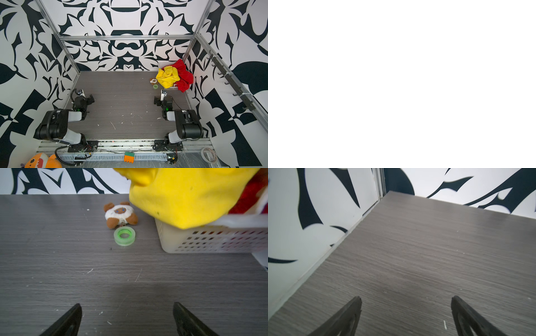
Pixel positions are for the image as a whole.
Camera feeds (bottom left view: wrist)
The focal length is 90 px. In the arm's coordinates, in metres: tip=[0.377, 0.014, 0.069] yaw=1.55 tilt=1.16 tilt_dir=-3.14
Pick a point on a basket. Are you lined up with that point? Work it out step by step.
Basket: pixel (203, 241)
Where the gripper would land if lowered vertically: (129, 315)
Error right in the image ~ 0.127 m
Error up in the image ~ 0.092 m
Image right, in the arm's axes = (cos(yaw), sin(yaw)) = (cos(1.55), sin(1.55)) = (0.021, 1.000)
Image up, in the arm's axes = (-sin(yaw), cos(yaw)) = (-1.000, 0.021)
Move = error right * image right + error up * image up = 0.127 * (0.021, 1.000) + 0.092 * (-1.000, 0.021) = (-0.089, 0.129) m
Target = tip + move = (0.377, 0.014) + (-0.089, 0.129) = (0.288, 0.143) m
Length of the move = sqrt((-0.089)**2 + 0.129**2) = 0.157 m
Lined up (within 0.02 m)? 0.157 >= 0.02, so no
